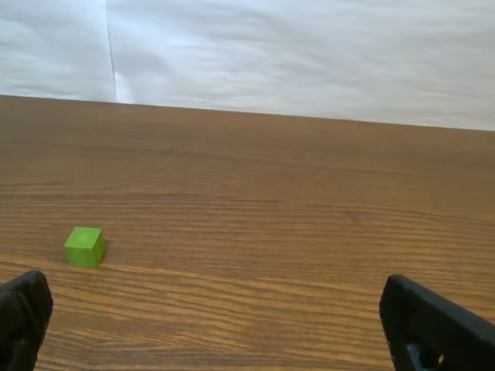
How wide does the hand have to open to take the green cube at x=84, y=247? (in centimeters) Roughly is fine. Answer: Approximately 4 centimeters.
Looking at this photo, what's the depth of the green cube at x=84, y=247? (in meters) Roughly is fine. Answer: Approximately 0.31 meters.
